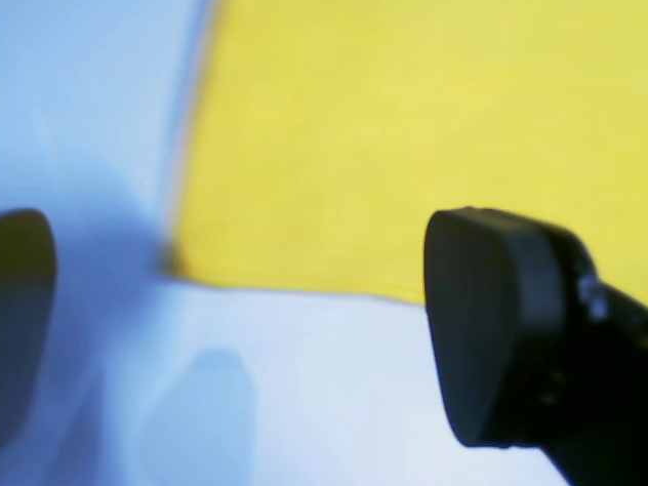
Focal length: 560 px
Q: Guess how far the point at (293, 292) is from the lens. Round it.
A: 19 centimeters
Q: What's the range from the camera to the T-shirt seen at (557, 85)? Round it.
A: 26 centimeters
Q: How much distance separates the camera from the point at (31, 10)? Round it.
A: 19 centimeters
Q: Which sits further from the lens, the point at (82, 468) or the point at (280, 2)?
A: the point at (280, 2)
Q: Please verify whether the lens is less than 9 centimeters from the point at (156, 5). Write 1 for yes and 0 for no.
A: 0
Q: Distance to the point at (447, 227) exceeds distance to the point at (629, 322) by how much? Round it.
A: 2 centimeters
